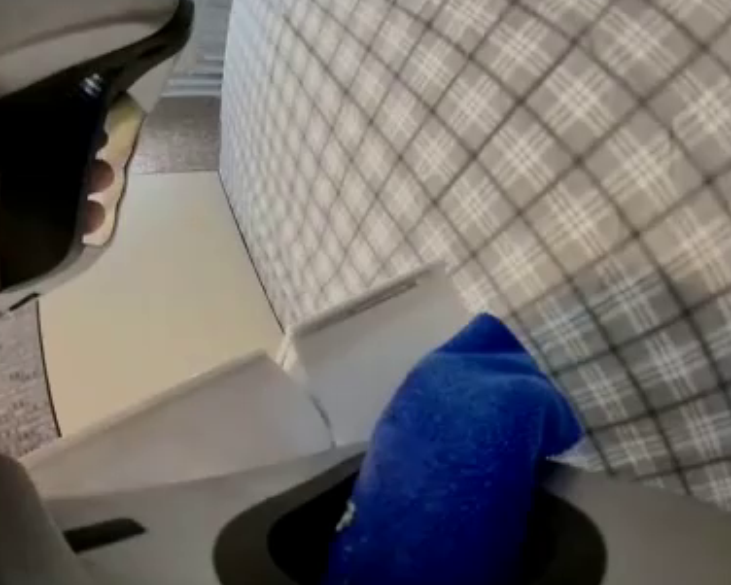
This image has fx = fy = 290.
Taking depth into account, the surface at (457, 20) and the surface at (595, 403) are 0.436 m apart.
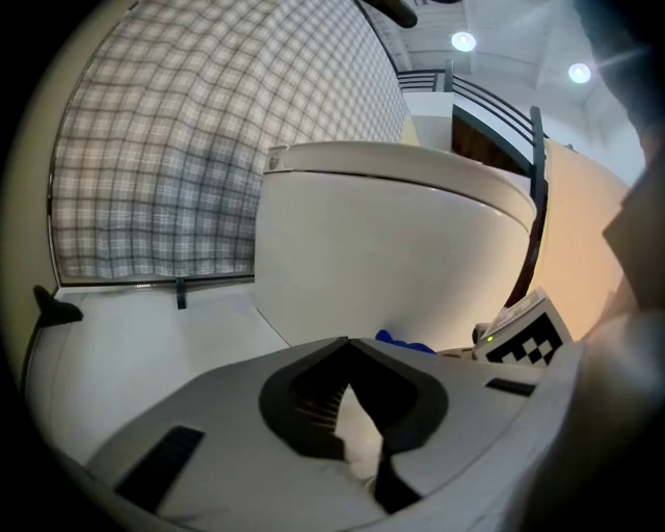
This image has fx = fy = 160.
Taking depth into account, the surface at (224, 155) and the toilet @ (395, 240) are 0.559 m apart.
